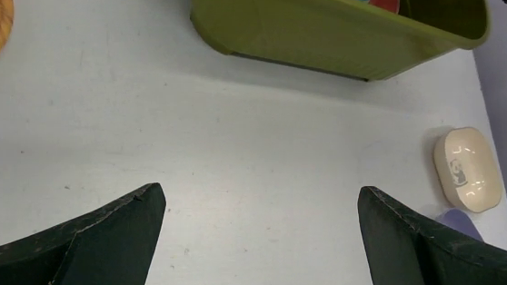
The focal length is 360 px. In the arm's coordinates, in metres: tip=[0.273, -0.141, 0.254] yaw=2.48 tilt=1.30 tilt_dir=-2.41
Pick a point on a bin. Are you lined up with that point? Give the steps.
Bin: pixel (255, 9)
Going straight down, the gripper lands at: (134, 245)
Gap right in the image ≈ 0.055 m
Gap up in the image ≈ 0.213 m
Image right, in the arm's axes = (cos(yaw), sin(yaw)) = (cos(2.48), sin(2.48)) = (-0.789, 0.614)
Image up, in the arm's axes = (-sin(yaw), cos(yaw)) = (-0.614, -0.789)
Move = gap right × image right + gap up × image up = 0.055 × (-0.789, 0.614) + 0.213 × (-0.614, -0.789) = (-0.174, -0.134) m
Target = tip + move = (0.273, -0.141) + (-0.174, -0.134) = (0.099, -0.275) m
Distance to move = √((-0.174)² + (-0.134)²) = 0.220 m
Lined up (within 0.02 m)? 0.220 ≥ 0.02, so no
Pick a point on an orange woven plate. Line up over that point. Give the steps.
Orange woven plate: pixel (3, 20)
Going straight down, the gripper lands at: (134, 245)
Gap right in the image ≈ -0.142 m
Gap up in the image ≈ 0.176 m
Image right, in the arm's axes = (cos(yaw), sin(yaw)) = (cos(2.48), sin(2.48)) = (-0.789, 0.614)
Image up, in the arm's axes = (-sin(yaw), cos(yaw)) = (-0.614, -0.789)
Move = gap right × image right + gap up × image up = -0.142 × (-0.789, 0.614) + 0.176 × (-0.614, -0.789) = (0.004, -0.226) m
Target = tip + move = (0.273, -0.141) + (0.004, -0.226) = (0.277, -0.367) m
Distance to move = √(0.004² + (-0.226)²) = 0.226 m
Lined up already (within 0.02 m)? 0.226 ≥ 0.02, so no
